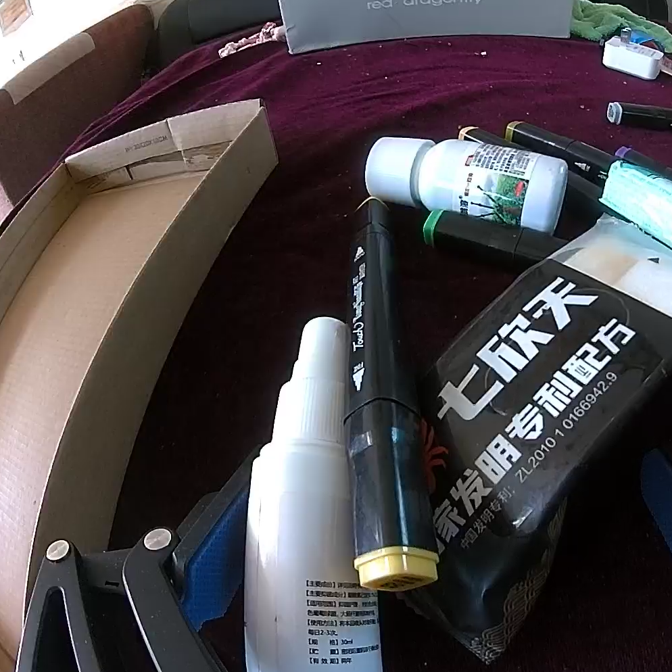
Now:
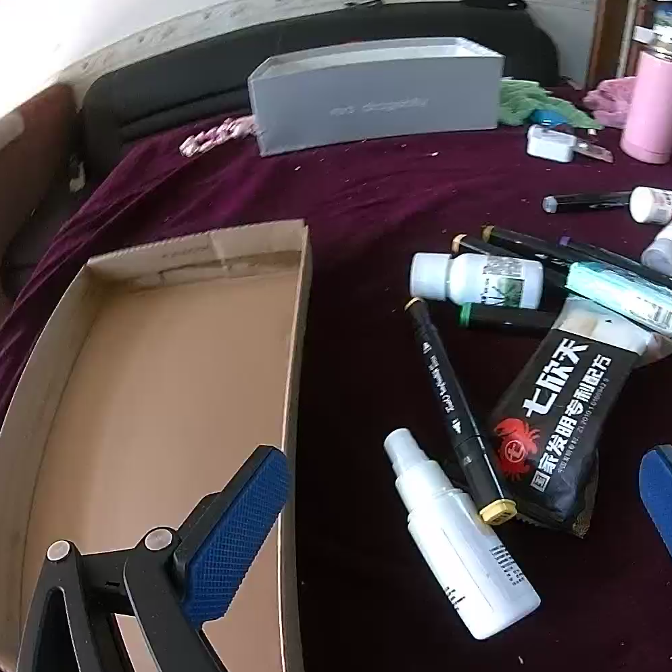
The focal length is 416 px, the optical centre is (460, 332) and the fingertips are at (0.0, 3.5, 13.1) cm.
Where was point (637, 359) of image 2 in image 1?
out of view
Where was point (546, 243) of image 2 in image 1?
[593, 150]
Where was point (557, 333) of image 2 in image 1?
[551, 267]
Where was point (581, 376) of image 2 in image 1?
[563, 359]
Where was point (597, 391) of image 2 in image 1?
[585, 397]
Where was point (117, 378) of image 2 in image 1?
[53, 279]
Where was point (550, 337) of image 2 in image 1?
[535, 272]
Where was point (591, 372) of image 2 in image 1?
[587, 352]
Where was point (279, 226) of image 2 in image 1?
[235, 108]
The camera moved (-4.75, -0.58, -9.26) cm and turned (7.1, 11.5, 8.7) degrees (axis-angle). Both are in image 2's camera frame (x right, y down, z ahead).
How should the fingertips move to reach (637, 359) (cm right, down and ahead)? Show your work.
In image 1: out of view, so can't triangulate
Depth ~ 17.7 cm
Right of the camera ~ 8.0 cm
Down from the camera ~ 1.2 cm
Offset = (right, down, depth) - fingertips = (8.0, 1.2, 17.7) - (0.0, 3.5, 13.1) = (8.0, -2.3, 4.6) cm
Between the fingers? no
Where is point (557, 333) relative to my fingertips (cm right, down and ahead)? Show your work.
In image 1: (551, 267)
Lens distortion: small
Corrected for the turn = (551, 267) rotated by (-7.1, -11.5, -8.7) degrees = (459, 314)
Disparity in x = 459 - 557 = -98 px
Pixels from centre = 459 - 460 = -1 px
Depth = (focal length * move right - pixels from centre * move ahead) / disparity = (416 * (-4.75) - (-1) * (-9.26)) / (-98) = (-1976 - 9.26) / (-98) = -1985.26 / (-98) = 20.3 cm
Right of the camera = (x - centre x) * depth / focal length = (557 - 460) * 20.3 / 416 = 4.7 cm
Down from the camera = (y - centre y) * depth / focal length = (333 - 332) * 20.3 / 416 = 0.0 cm
Offset = (right, down, depth) - fingertips = (4.7, 0.0, 20.3) - (0.0, 3.5, 13.1) = (4.7, -3.5, 7.2) cm
Between the fingers? no
